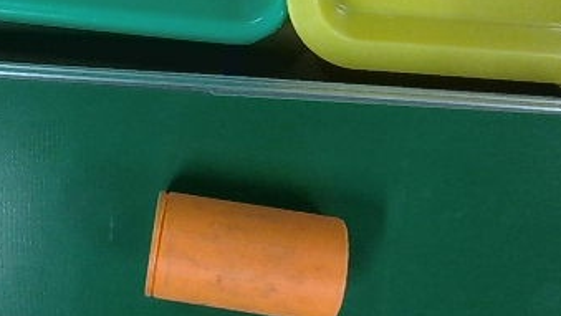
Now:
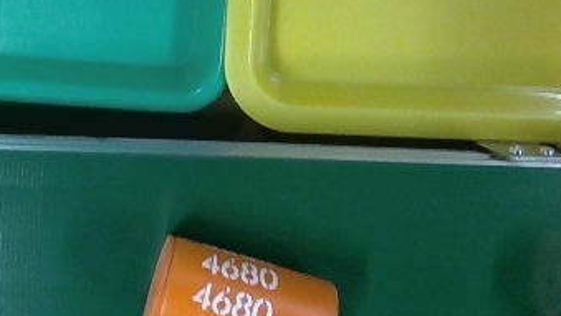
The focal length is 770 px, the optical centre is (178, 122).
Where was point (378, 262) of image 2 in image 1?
[445, 214]
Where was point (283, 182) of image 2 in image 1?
[348, 126]
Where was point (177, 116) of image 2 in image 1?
[231, 48]
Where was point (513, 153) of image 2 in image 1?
out of view
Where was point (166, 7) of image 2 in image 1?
out of view
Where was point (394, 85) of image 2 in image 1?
[470, 21]
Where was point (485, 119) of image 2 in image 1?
out of view
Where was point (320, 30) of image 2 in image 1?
out of view
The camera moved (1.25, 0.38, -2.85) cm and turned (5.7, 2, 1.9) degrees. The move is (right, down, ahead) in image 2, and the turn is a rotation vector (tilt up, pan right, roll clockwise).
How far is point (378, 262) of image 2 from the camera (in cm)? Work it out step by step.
Match in image 1: (445, 214)
Lens distortion: small
Without the rotation = (445, 214) rotated by (-5.7, -2, -1.9) degrees = (423, 283)
Shift in x = 423 - 378 = 45 px
Pixels from centre = 423 - 178 = 245 px
Depth = (focal length * move right - pixels from centre * move ahead) / shift = (770 * 1.25 - 245 * (-2.85)) / 45 = (962.5 - (-698.25)) / 45 = 1660.75 / 45 = 36.9 cm
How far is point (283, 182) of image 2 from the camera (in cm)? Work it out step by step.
Match in image 1: (348, 126)
Lens distortion: small
Without the rotation = (348, 126) rotated by (-5.7, -2, -1.9) degrees = (322, 197)
Shift in x = 322 - 283 = 39 px
Pixels from centre = 322 - 178 = 144 px
Depth = (focal length * move right - pixels from centre * move ahead) / shift = (770 * 1.25 - 144 * (-2.85)) / 39 = (962.5 - (-410.4)) / 39 = 1372.9 / 39 = 35.2 cm
